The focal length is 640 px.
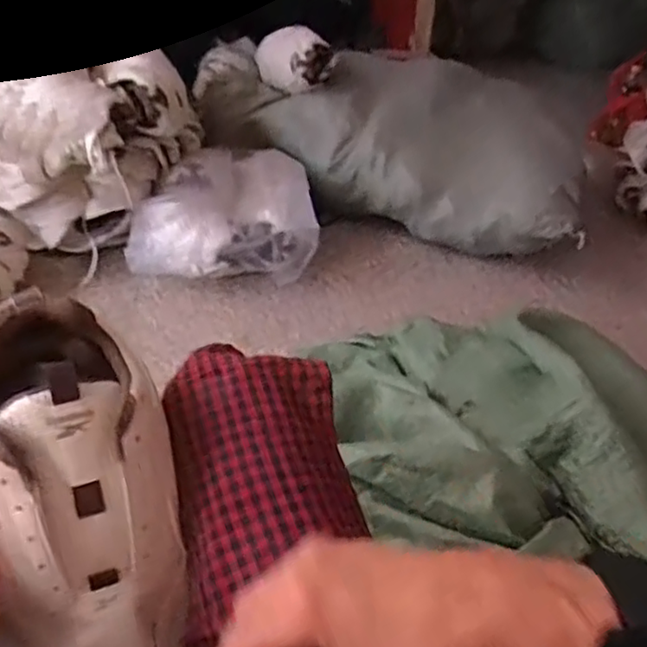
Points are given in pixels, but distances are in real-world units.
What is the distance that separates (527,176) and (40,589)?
1174mm

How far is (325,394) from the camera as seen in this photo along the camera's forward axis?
0.444 m

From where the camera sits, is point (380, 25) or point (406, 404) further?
point (380, 25)

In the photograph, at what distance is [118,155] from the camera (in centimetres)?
115.6

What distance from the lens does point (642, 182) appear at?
151.7 centimetres

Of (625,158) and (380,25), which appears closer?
(625,158)

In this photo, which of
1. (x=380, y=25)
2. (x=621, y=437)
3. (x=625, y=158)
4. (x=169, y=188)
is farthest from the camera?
(x=380, y=25)

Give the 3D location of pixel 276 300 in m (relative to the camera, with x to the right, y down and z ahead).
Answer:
(-0.090, -0.044, 1.219)

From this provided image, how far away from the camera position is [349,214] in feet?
4.546

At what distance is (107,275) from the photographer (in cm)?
125.0

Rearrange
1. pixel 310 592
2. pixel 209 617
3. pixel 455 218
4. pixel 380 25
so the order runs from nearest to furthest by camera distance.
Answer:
pixel 310 592
pixel 209 617
pixel 455 218
pixel 380 25

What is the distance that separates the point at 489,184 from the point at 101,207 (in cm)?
77.2

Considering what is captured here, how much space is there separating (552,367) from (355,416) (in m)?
0.245

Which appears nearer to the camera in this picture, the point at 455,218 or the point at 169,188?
the point at 169,188

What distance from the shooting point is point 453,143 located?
1.387 metres

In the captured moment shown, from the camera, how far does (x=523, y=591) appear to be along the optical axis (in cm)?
26.4

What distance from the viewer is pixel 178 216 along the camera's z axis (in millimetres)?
1160

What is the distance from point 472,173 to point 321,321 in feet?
1.524

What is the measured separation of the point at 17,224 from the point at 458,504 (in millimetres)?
962

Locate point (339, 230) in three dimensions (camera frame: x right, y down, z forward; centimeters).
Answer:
(3.5, -20.2, 138.5)

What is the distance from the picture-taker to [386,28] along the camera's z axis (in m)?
2.113

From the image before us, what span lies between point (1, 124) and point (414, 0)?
1.428m

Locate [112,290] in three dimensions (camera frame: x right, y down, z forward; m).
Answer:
(-0.401, -0.063, 1.214)
